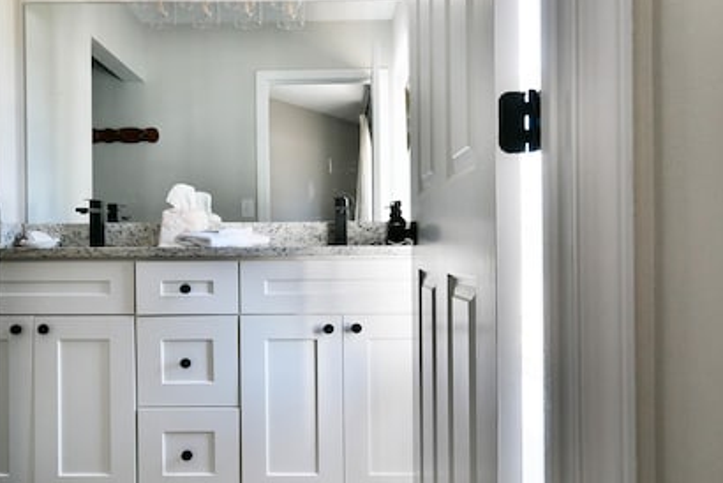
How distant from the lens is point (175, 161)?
256 centimetres

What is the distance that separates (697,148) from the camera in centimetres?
66

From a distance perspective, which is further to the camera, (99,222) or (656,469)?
(99,222)

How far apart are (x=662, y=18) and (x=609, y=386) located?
0.39 metres

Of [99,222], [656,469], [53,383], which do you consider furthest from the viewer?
[99,222]

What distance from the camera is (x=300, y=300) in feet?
6.78

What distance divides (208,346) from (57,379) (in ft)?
1.62

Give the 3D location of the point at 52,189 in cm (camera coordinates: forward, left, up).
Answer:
(250, 124, 21)

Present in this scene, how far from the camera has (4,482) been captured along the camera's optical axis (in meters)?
1.95

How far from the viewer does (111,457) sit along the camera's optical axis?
197 cm

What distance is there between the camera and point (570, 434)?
80 cm

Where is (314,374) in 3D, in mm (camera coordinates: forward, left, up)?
(2053, 153, -425)

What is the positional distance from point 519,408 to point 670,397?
264mm

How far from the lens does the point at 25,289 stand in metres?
2.00

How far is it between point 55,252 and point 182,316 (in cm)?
46

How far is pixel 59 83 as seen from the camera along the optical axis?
2.51 m

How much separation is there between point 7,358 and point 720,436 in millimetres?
1999

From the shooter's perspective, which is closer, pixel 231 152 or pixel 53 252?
pixel 53 252

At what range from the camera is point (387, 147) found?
260 centimetres

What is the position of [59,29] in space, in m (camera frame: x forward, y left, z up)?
(2.52, 1.21, 0.85)

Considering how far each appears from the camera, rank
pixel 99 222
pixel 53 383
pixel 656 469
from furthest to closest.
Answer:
pixel 99 222 → pixel 53 383 → pixel 656 469

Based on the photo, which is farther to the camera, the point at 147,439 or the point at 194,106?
the point at 194,106

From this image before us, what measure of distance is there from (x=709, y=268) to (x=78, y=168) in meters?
2.39
